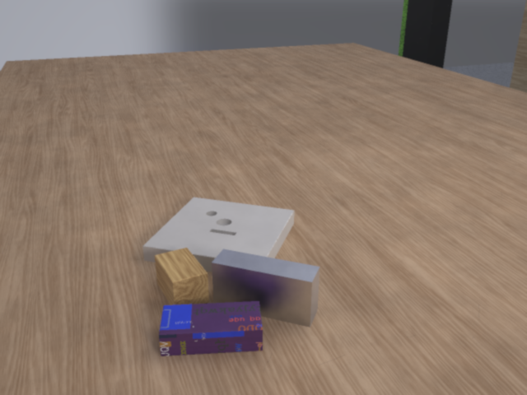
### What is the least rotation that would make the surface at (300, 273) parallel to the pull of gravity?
90 deg.

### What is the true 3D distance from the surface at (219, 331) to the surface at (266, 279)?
2 in.

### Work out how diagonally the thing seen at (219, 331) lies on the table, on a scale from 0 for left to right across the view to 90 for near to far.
4 deg.

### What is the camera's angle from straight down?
66 deg.

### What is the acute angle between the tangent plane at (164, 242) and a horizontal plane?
0 deg.

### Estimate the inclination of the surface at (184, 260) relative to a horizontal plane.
0 deg.

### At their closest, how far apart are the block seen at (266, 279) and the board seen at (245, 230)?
1 in.

